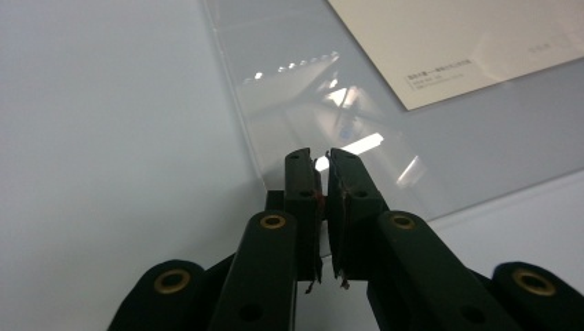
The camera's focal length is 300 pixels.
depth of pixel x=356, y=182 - 9 cm.
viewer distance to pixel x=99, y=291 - 13 cm.
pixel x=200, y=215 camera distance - 15 cm.
